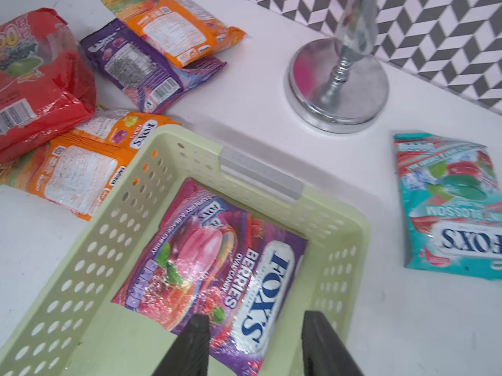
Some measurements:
If the image were flipped top to bottom before planning, on which side, right or left, would the teal bag at (x=461, y=231) appear? right
Which edge of the photo, right or left, is the purple bag at (x=154, y=83) farther from? right
